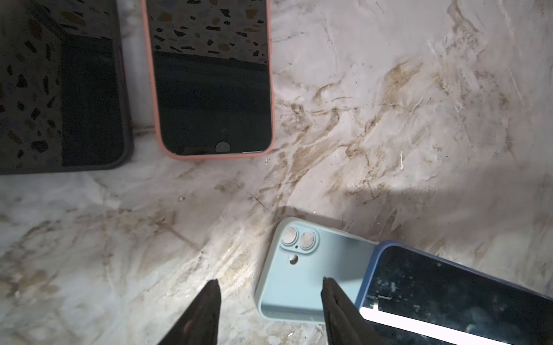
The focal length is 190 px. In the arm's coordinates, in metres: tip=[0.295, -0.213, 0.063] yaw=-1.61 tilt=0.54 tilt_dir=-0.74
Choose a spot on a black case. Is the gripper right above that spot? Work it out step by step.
Black case: at (60, 89)
Spot straight below the gripper: (243, 249)
Gap right in the picture ≈ -0.094 m
Gap up in the picture ≈ 0.093 m
Picture right, in the arm's axes = (cos(yaw), sin(yaw)) = (cos(-1.61), sin(-1.61)) = (-0.039, -0.999)
Picture up, in the arm's axes = (-sin(yaw), cos(yaw)) = (0.999, -0.039)
Move = gap right * picture right + gap up * picture up = -0.094 * (-0.039, -0.999) + 0.093 * (0.999, -0.039) = (0.097, 0.090) m
Target = tip + move = (0.295, -0.213) + (0.097, 0.090) = (0.392, -0.123) m
Length of the move = sqrt(0.097^2 + 0.090^2) = 0.132 m
Lined up (within 0.02 m)? 0.132 >= 0.02, so no
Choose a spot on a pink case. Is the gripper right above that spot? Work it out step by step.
Pink case: at (212, 78)
Spot straight below the gripper: (243, 249)
Gap right in the picture ≈ -0.021 m
Gap up in the picture ≈ 0.109 m
Picture right, in the arm's axes = (cos(yaw), sin(yaw)) = (cos(-1.61), sin(-1.61)) = (-0.039, -0.999)
Picture up, in the arm's axes = (-sin(yaw), cos(yaw)) = (0.999, -0.039)
Move = gap right * picture right + gap up * picture up = -0.021 * (-0.039, -0.999) + 0.109 * (0.999, -0.039) = (0.110, 0.017) m
Target = tip + move = (0.295, -0.213) + (0.110, 0.017) = (0.405, -0.196) m
Length of the move = sqrt(0.110^2 + 0.017^2) = 0.111 m
Lined up (within 0.02 m)? 0.111 >= 0.02, so no
